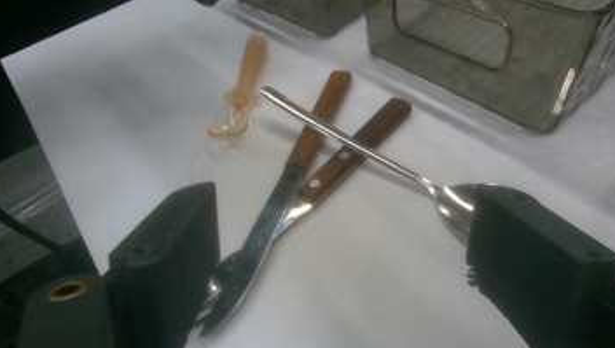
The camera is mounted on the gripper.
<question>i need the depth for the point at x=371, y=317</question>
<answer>18 centimetres</answer>
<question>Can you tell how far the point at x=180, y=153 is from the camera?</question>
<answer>27 centimetres</answer>
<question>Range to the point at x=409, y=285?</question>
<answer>18 centimetres</answer>
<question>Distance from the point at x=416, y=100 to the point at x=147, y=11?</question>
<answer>34 centimetres</answer>
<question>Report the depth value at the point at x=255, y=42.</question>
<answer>33 centimetres</answer>
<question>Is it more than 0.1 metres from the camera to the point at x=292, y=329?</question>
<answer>yes</answer>
